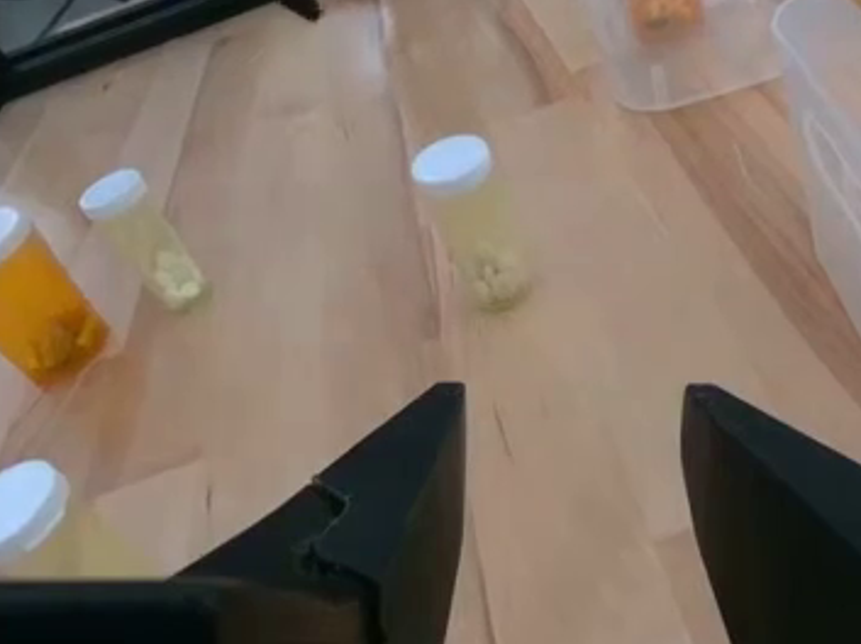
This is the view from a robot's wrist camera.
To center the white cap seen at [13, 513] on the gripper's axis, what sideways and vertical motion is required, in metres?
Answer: left 0.132 metres; down 0.066 metres
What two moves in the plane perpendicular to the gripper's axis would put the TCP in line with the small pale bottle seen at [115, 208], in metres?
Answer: left 0.170 metres; down 0.030 metres
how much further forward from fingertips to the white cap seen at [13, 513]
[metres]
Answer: approx. 0.064 metres
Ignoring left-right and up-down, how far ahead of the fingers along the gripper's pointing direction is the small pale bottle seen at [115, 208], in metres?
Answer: approx. 0.212 metres
